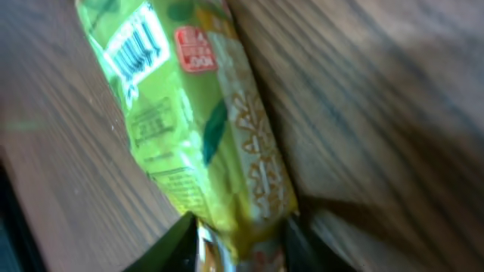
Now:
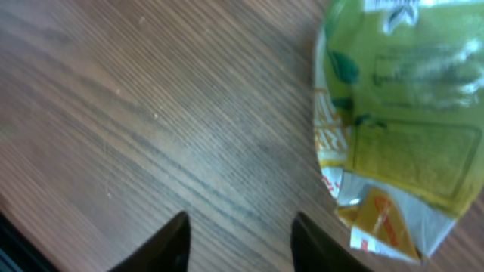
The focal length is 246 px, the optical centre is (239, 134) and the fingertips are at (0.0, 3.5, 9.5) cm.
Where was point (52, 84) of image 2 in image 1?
[52, 87]
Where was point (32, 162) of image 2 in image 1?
[34, 150]
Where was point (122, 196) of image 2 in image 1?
[85, 195]
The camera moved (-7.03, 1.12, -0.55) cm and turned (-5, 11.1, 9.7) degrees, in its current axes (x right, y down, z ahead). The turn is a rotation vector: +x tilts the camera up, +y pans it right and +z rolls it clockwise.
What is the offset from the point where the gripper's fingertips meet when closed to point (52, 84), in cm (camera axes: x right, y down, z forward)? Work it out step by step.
Match in image 1: (52, 87)
Lens distortion: small
With the camera's turn undone = (52, 87) rotated by (5, -11.1, -9.7) degrees = (-51, 97)
Parallax in x = -51 - 52 = -103 px
Pixels from centre = -51 - 239 = -290 px
Depth = (focal length * move right - pixels from centre * move ahead) / parallax = (246 * (-7.03) - (-290) * (-0.55)) / (-103) = (-1729.38 - 159.5) / (-103) = -1888.88 / (-103) = 18.3 cm
Right of the camera: about -14.1 cm
Down from the camera: about -3.8 cm
Offset = (right, down, depth) - fingertips = (-14.1, -3.8, 18.3) - (0.0, 3.5, 9.5) = (-14.1, -7.3, 8.8) cm
Would the fingertips close on that exact spot? no
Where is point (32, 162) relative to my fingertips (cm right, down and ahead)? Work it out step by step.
Match in image 1: (34, 150)
Lens distortion: small
With the camera's turn undone = (34, 150) rotated by (5, -11.1, -9.7) degrees = (-55, 176)
Parallax in x = -55 - 32 = -87 px
Pixels from centre = -55 - 239 = -294 px
Depth = (focal length * move right - pixels from centre * move ahead) / parallax = (246 * (-7.03) - (-294) * (-0.55)) / (-87) = (-1729.38 - 161.7) / (-87) = -1891.08 / (-87) = 21.7 cm
Right of the camera: about -18.6 cm
Down from the camera: about 2.5 cm
Offset = (right, down, depth) - fingertips = (-18.6, 2.5, 21.7) - (0.0, 3.5, 9.5) = (-18.6, -1.0, 12.2) cm
Would the fingertips close on that exact spot? no
